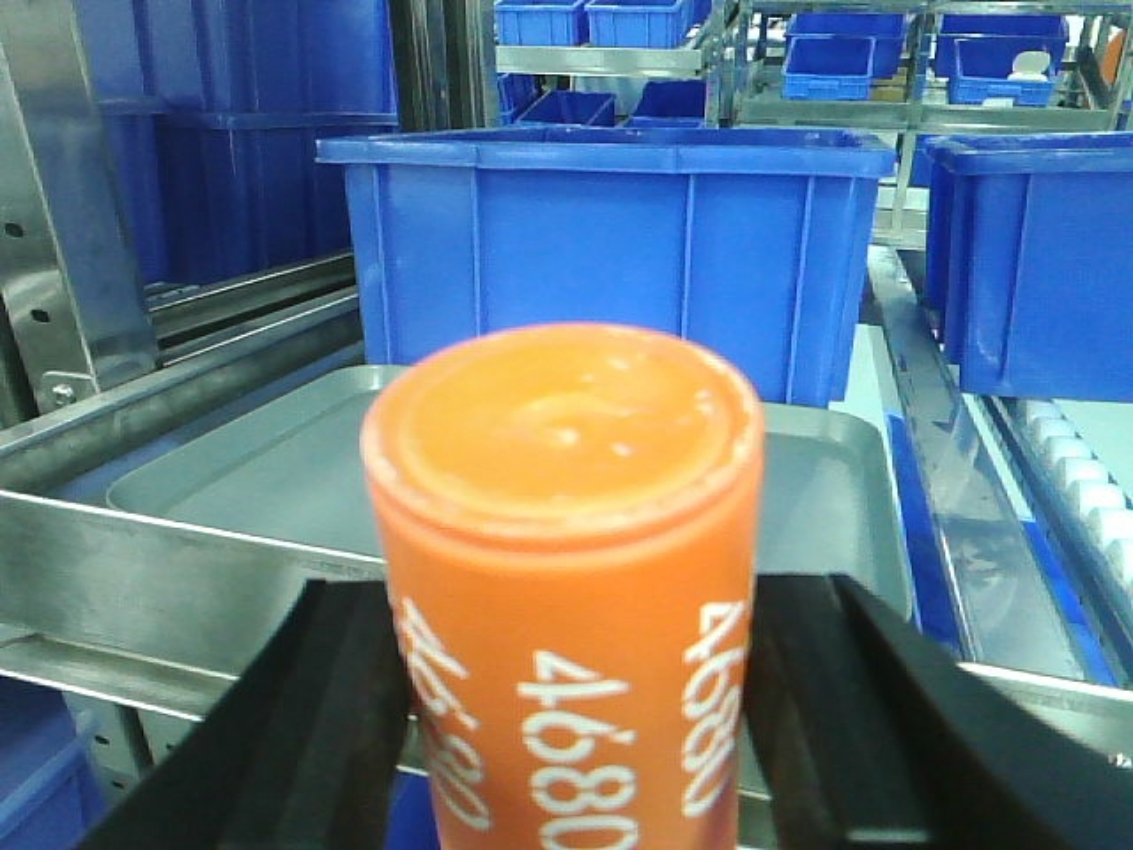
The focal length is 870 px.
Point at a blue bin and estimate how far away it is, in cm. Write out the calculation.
Position in the image: (602, 266)
Edges: (352, 250), (865, 270)
Span in pixels = sqrt((865 - 352)^2 + (270 - 250)^2) = 513 px
Real span ≈ 32.8 cm
Depth = focal length * real span / span in pixels = 870 * 32.8 / 513 = 55.6 cm
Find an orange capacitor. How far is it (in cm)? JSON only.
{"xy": [563, 530], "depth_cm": 8.0}
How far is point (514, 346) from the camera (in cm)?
11.1
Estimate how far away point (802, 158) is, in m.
0.485
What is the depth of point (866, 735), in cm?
8.6
